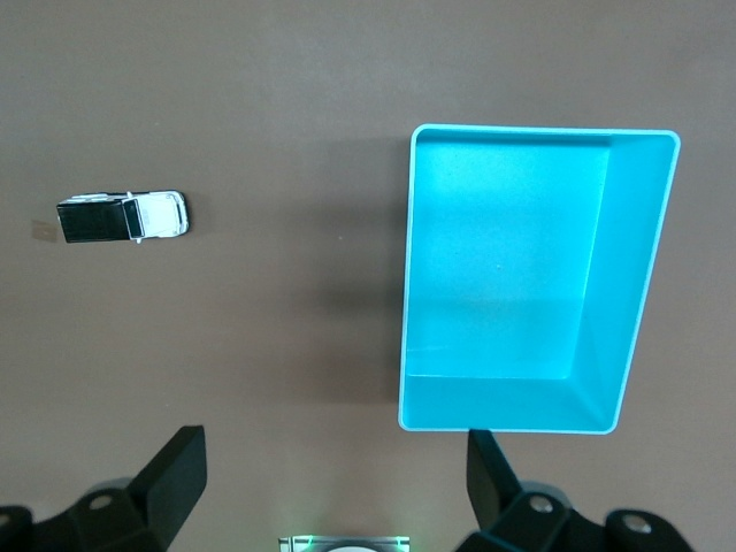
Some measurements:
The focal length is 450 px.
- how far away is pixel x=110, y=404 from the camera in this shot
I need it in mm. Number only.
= 600
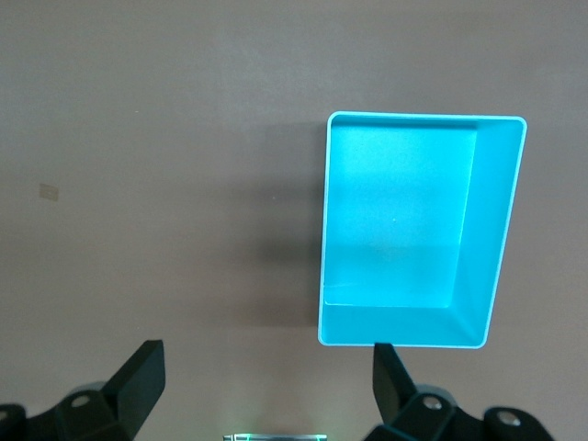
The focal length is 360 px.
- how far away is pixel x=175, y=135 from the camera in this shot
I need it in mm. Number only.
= 528
